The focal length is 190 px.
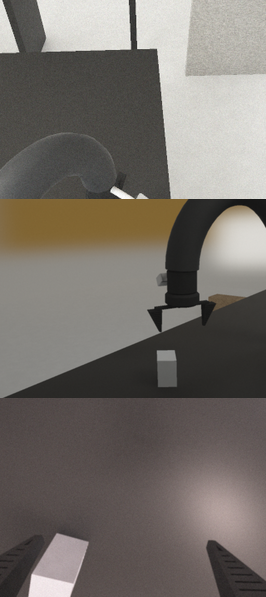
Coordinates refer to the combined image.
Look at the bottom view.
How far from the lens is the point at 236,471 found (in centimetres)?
16.6

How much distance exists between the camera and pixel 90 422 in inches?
6.02

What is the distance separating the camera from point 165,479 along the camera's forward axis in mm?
174

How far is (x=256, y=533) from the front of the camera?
0.657 feet

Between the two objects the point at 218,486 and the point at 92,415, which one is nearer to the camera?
the point at 92,415

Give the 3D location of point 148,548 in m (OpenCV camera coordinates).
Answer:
(0.019, 0.060, 0.219)

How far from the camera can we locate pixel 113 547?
0.722 ft

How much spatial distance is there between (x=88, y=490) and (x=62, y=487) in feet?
0.08

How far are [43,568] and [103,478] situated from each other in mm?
97

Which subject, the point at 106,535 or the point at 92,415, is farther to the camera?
the point at 106,535

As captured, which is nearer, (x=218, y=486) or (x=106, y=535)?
(x=218, y=486)

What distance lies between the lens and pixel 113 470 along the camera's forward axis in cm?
17.2

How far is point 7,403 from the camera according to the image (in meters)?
0.15

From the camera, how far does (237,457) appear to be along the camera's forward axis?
159 millimetres

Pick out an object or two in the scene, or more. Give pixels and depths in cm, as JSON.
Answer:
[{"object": "block", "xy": [58, 568], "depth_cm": 17.9}]

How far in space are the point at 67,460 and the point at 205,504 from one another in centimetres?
13.8

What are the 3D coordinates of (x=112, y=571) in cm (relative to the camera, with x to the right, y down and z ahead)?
(-2.5, 9.4, 24.1)

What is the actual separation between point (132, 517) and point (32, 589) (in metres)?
0.11
